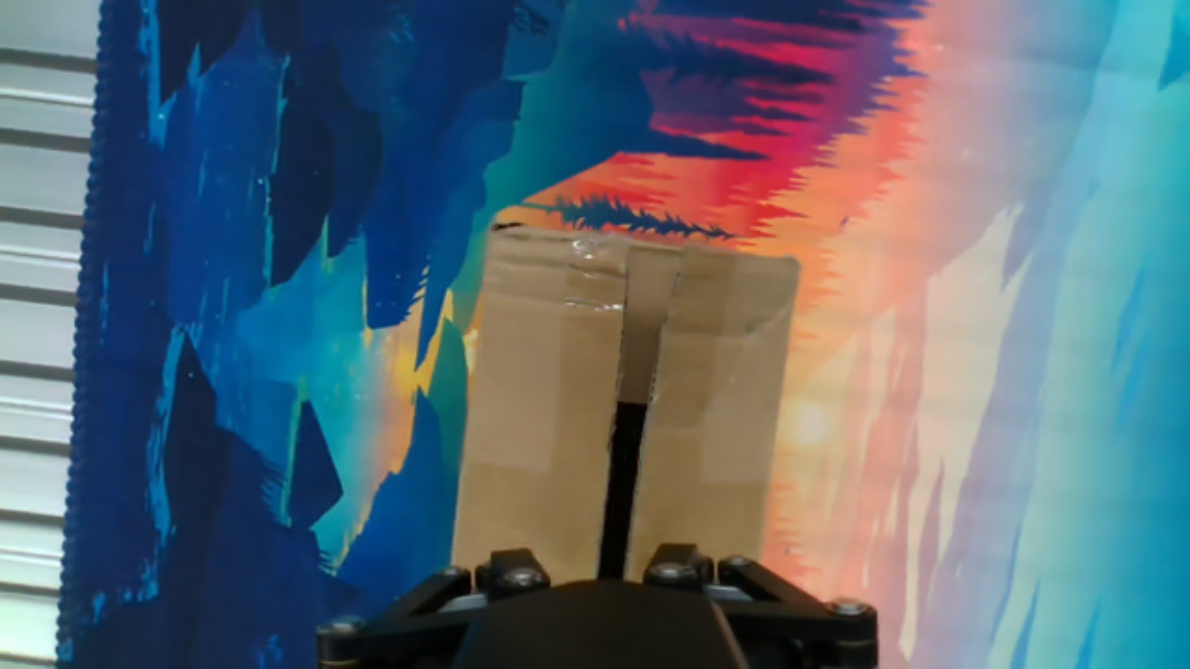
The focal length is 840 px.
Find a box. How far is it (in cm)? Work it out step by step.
Position in the image: (634, 326)
Endpoints: (472, 394), (774, 431)
Apparent span = √((774 - 472)² + (431 - 394)²) = 304 px
True span ≈ 10.5 cm
Distance = focal length · true span / apparent span = 840 · 10.5 / 304 = 29.0 cm
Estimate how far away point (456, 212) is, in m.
0.430
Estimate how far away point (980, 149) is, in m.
0.428
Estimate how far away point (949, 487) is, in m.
0.444
